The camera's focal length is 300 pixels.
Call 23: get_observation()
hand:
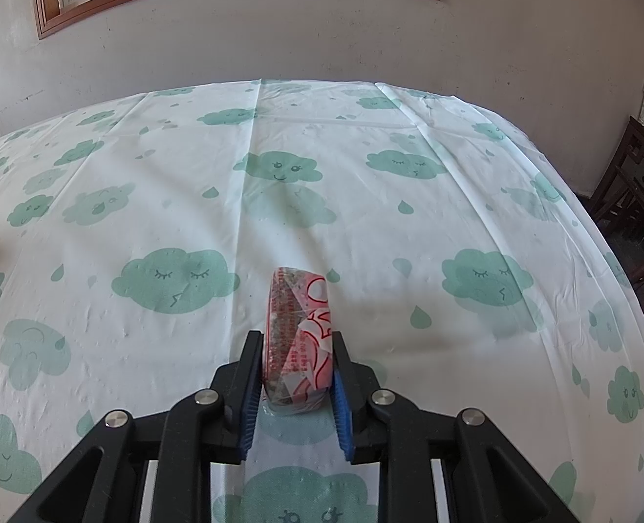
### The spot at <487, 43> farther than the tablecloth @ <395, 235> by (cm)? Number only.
61.2

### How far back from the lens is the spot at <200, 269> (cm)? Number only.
15.1

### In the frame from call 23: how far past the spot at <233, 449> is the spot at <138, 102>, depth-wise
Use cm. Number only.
26.5

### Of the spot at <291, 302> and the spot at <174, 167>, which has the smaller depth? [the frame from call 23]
spot at <291, 302>

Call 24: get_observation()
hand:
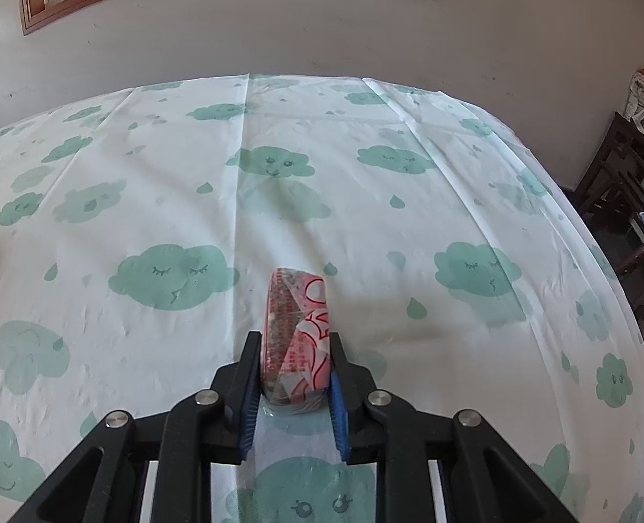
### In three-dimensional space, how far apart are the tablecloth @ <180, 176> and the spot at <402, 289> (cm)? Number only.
17.1

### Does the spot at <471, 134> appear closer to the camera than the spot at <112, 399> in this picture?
no

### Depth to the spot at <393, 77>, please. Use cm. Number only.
94.7

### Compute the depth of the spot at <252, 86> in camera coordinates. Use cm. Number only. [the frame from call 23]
35.6

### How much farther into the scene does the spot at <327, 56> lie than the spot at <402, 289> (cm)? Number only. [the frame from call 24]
71.0

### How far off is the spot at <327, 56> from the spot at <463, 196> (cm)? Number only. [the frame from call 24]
92.4

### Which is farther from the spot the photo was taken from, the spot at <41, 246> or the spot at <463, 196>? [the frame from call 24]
spot at <463, 196>

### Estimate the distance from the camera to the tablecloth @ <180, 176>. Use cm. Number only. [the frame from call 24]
19.8

